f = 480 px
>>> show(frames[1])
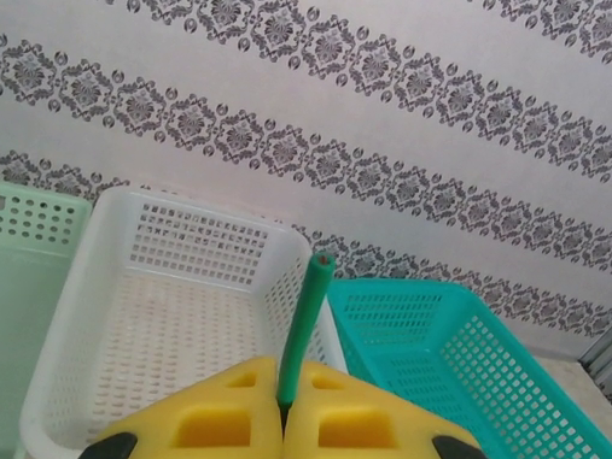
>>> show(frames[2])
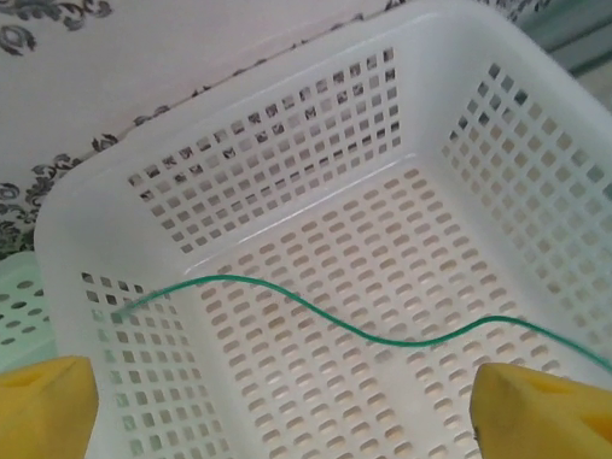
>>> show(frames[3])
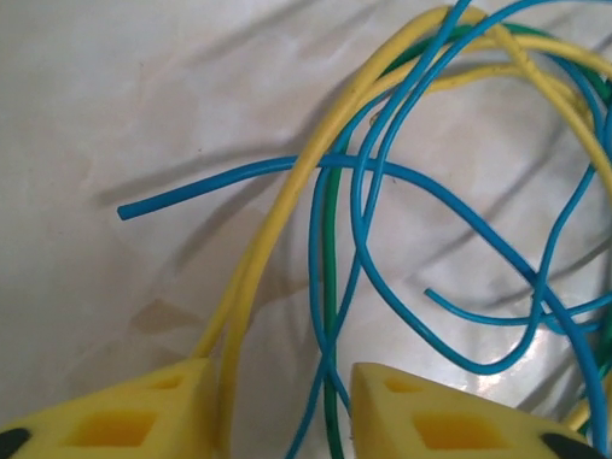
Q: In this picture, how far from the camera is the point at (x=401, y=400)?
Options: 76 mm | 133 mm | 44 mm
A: 76 mm
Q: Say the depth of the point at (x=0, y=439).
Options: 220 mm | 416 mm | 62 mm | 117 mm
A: 62 mm
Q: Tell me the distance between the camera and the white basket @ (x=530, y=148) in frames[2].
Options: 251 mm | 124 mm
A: 251 mm
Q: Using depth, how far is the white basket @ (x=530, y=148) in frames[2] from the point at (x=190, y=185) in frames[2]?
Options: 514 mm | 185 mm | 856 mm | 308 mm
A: 185 mm
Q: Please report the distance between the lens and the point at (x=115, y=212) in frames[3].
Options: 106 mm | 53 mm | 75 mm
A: 106 mm
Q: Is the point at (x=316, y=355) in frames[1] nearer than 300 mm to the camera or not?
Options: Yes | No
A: No
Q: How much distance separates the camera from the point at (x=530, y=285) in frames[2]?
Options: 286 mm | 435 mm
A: 286 mm
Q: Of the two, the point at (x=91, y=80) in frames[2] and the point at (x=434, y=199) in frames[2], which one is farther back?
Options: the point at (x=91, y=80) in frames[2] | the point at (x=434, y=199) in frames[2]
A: the point at (x=434, y=199) in frames[2]
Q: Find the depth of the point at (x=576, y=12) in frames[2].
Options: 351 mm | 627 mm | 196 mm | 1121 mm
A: 351 mm
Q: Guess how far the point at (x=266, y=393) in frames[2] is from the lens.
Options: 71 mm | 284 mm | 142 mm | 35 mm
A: 284 mm
